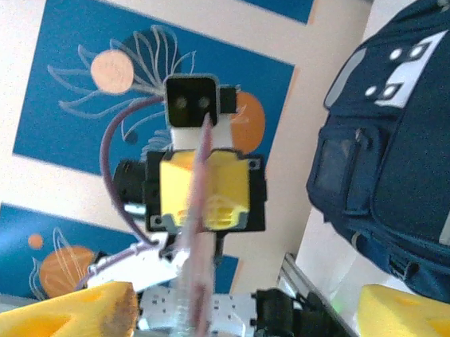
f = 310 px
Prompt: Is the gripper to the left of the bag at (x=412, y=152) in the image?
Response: Yes.

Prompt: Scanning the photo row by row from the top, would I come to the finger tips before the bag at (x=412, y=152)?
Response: No.

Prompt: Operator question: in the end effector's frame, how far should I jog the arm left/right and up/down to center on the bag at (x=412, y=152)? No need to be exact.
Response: The gripper should go 0.17m right and 0.04m down.

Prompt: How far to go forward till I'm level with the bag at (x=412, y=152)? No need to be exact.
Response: Estimated 0.23m.

